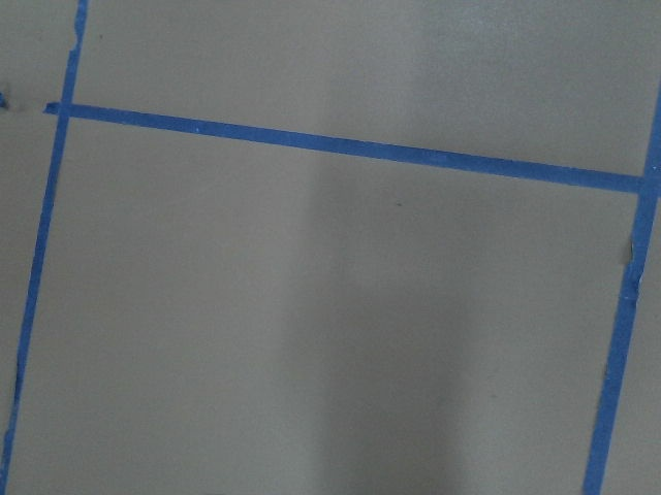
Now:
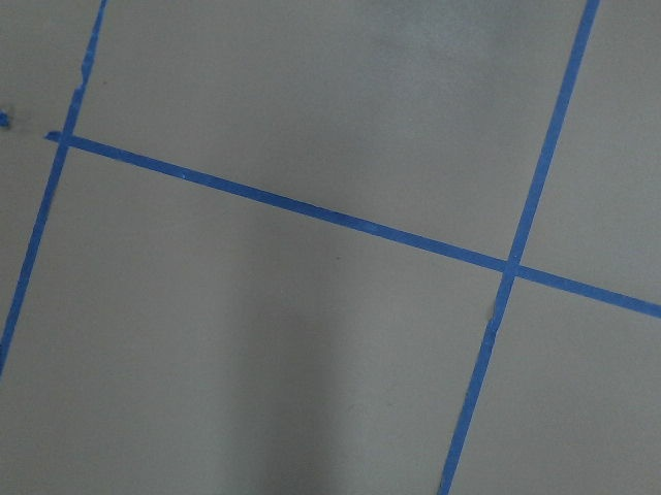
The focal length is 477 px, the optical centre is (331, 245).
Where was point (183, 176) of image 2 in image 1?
[198, 131]
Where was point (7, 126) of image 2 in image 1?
[5, 106]
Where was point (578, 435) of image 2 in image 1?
out of view
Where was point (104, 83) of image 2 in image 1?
[101, 37]
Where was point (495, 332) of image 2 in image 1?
[637, 280]
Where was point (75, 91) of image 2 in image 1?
[71, 53]
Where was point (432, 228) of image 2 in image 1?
[525, 147]
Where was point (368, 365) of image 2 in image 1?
[457, 344]
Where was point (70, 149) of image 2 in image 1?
[71, 119]
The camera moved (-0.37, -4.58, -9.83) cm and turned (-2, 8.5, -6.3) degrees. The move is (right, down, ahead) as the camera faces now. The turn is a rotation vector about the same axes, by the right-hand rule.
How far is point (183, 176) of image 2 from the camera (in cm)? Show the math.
Same point in image 1: (198, 131)
Lens distortion: small
Without the rotation = (198, 131) rotated by (2, -8.5, 6.3) degrees = (132, 88)
Parallax in y = 88 - 176 = -88 px
Pixels from centre = 88 - 245 = -157 px
Depth = (focal length * move down - pixels from centre * move ahead) / parallax = (477 * (-4.58) - (-157) * (-9.83)) / (-88) = (-2184.66 - 1543.31) / (-88) = -3727.97 / (-88) = 42.4 cm
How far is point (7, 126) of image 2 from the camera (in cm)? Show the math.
Same point in image 1: (5, 106)
Lens distortion: small
Without the rotation = (5, 106) rotated by (2, -8.5, 6.3) degrees = (-95, 25)
Parallax in x = -95 - 7 = -102 px
Pixels from centre = -95 - 331 = -426 px
Depth = (focal length * move right - pixels from centre * move ahead) / parallax = (477 * (-0.37) - (-426) * (-9.83)) / (-102) = (-176.49 - 4187.58) / (-102) = -4364.07 / (-102) = 42.8 cm
